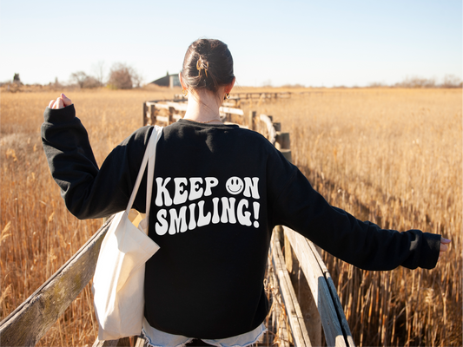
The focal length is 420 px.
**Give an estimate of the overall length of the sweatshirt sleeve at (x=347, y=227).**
0.56 m

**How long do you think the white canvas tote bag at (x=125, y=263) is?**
0.69 m

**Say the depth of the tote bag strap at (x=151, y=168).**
1.32 m

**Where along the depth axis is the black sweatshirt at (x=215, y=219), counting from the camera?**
1.34 m

